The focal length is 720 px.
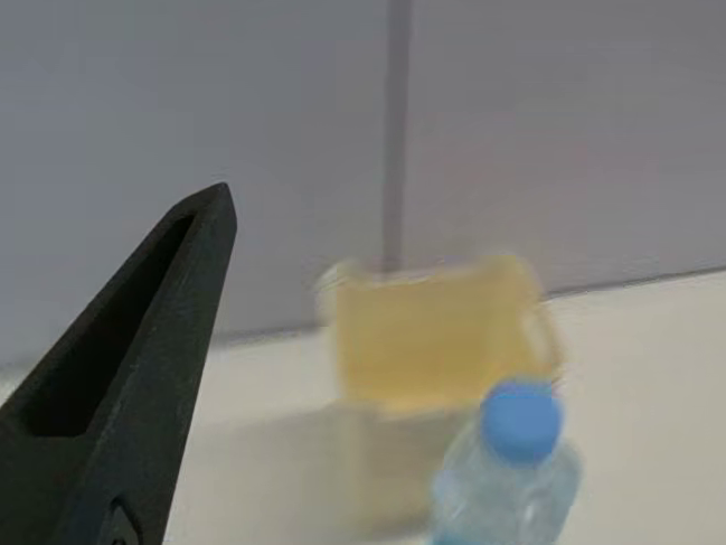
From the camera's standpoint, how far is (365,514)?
0.436 m

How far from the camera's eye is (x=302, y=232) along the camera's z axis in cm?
49.4

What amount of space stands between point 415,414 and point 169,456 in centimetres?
27.8

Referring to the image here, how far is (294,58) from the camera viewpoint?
0.410m

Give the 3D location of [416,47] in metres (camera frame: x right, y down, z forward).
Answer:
(0.032, -0.131, 0.414)

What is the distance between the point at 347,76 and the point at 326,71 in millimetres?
13

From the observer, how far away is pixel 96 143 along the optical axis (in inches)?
16.84

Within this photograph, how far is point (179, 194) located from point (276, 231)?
0.067 meters

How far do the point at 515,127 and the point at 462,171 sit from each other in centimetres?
4.6

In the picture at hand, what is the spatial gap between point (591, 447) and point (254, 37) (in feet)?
1.087

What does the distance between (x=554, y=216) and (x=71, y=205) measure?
32.2cm

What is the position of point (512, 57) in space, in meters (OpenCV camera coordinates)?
(0.092, -0.131, 0.427)

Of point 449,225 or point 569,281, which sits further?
point 569,281

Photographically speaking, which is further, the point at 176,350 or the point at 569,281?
the point at 569,281

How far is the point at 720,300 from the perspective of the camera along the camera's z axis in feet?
1.883

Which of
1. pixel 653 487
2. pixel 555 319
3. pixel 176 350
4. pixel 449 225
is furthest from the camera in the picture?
pixel 555 319

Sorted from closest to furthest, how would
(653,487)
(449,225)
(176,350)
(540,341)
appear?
(176,350) < (540,341) < (653,487) < (449,225)

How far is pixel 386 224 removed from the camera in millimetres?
501

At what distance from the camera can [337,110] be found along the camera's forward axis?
43.5 cm

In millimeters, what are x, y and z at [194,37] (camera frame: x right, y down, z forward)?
(-89, -126, 393)

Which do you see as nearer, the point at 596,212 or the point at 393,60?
the point at 393,60

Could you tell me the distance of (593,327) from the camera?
0.552m

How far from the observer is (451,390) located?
0.495 meters
